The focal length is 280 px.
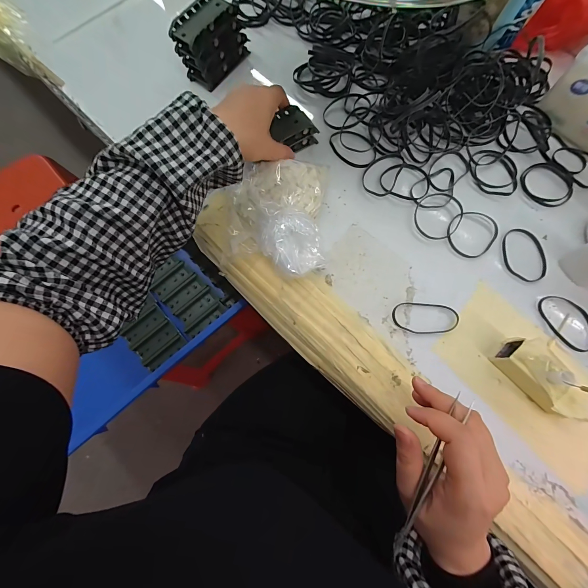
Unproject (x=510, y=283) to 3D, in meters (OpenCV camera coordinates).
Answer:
(0.259, -0.013, 0.331)

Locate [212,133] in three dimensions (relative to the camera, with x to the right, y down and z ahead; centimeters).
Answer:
(-7.2, -14.2, 24.6)

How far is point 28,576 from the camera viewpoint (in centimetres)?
24.3

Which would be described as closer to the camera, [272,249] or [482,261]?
[272,249]

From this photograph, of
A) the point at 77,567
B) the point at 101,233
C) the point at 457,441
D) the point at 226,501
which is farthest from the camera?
the point at 226,501

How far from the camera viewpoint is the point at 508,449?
0.938 feet

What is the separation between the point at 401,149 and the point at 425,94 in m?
0.068

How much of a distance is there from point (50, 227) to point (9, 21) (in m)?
0.529

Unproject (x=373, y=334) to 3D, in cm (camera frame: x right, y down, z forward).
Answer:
(9.0, 4.6, 31.4)

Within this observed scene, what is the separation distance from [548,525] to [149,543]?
1.377ft

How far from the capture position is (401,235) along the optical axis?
1.134ft

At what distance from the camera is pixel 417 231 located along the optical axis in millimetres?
347

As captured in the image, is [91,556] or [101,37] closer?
[91,556]

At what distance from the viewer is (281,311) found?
321 mm

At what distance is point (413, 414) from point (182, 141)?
301 mm

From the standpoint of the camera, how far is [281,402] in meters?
0.471

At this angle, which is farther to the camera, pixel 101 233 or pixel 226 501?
pixel 226 501

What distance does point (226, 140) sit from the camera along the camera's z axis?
250 mm

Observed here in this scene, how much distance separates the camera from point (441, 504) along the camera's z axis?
0.197 m

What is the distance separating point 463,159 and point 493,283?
175 millimetres

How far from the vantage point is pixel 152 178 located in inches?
9.76

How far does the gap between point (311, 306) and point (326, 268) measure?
2.13 inches

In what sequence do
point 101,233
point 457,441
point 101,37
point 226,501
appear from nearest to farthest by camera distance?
1. point 457,441
2. point 101,233
3. point 226,501
4. point 101,37
